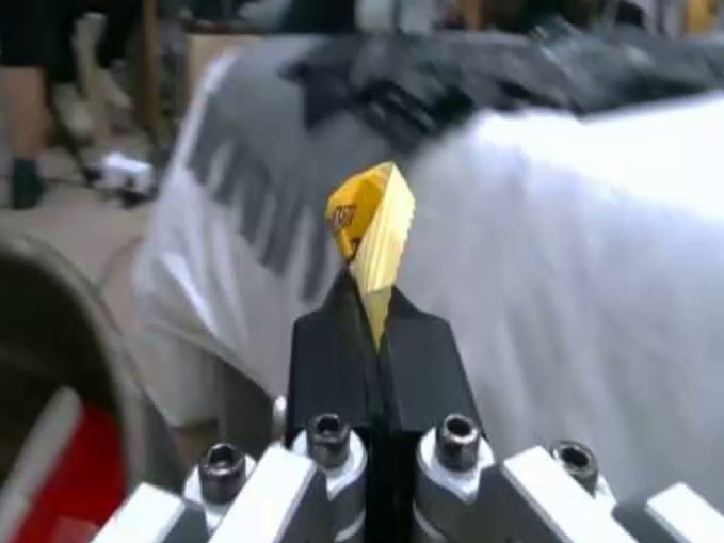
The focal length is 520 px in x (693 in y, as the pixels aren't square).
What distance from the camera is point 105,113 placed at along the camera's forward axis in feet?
6.769

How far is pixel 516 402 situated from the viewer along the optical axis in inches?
13.36

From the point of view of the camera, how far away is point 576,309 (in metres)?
0.313

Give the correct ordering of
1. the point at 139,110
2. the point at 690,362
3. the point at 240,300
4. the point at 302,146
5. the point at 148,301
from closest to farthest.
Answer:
1. the point at 690,362
2. the point at 302,146
3. the point at 240,300
4. the point at 148,301
5. the point at 139,110

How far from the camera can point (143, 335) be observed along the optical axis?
928 mm

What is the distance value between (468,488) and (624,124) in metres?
0.314

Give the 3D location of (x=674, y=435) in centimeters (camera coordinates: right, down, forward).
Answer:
(15.6, 6.2, 27.0)

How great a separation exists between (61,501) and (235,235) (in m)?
0.409

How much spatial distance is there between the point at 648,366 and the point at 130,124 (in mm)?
2220

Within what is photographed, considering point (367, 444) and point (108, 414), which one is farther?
point (108, 414)

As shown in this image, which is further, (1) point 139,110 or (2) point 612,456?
(1) point 139,110

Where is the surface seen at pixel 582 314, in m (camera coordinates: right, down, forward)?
(0.127, 0.019, 0.311)

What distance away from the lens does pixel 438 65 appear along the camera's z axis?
0.432 metres

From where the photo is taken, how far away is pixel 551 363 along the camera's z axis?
32.3 cm

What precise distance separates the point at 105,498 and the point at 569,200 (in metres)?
0.324

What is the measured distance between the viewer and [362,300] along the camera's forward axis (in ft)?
0.434

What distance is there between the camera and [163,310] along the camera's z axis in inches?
33.26

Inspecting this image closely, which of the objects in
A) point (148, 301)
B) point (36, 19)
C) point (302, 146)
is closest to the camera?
point (302, 146)

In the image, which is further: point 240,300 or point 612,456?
point 240,300

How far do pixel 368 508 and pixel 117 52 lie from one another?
89.88 inches

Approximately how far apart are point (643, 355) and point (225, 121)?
0.569 meters

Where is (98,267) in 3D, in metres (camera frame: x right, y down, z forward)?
(-0.751, -0.010, 1.413)

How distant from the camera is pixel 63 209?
1.668m
